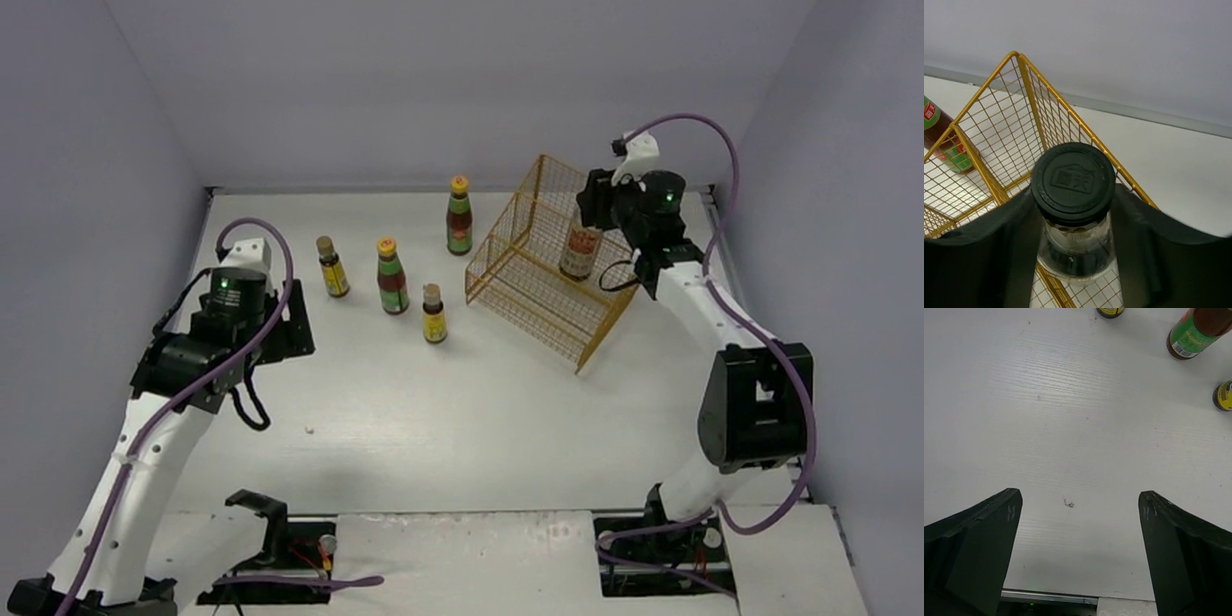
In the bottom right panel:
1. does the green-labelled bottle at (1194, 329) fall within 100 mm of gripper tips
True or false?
false
